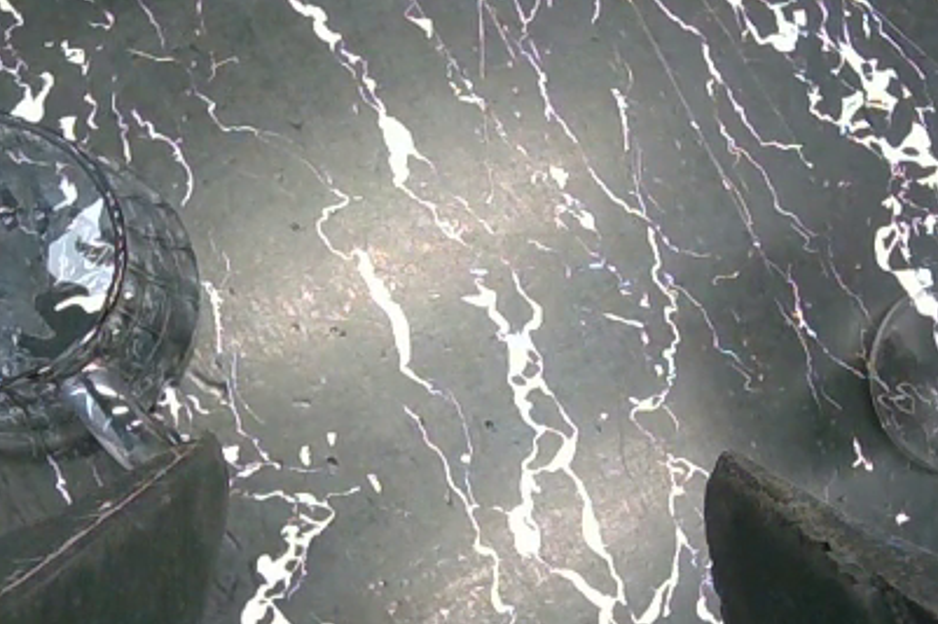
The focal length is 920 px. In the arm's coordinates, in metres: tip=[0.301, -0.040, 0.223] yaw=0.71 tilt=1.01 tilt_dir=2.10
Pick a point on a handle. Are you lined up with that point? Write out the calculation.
Handle: at (92, 393)
Where the gripper would land if it went straight down: (318, 464)
Error right in the image: about -0.072 m
Error up in the image: about 0.020 m
Image right, in the arm's axes = (cos(yaw), sin(yaw)) = (cos(0.71), sin(0.71)) = (0.758, 0.652)
Image up, in the arm's axes = (-sin(yaw), cos(yaw)) = (-0.652, 0.758)
Move = error right * image right + error up * image up = -0.072 * (0.758, 0.652) + 0.020 * (-0.652, 0.758) = (-0.068, -0.032) m
Target = tip + move = (0.301, -0.040) + (-0.068, -0.032) = (0.233, -0.072) m
Distance to move = sqrt((-0.068)^2 + (-0.032)^2) = 0.075 m
Lined up (within 0.02 m)? 0.075 >= 0.02, so no
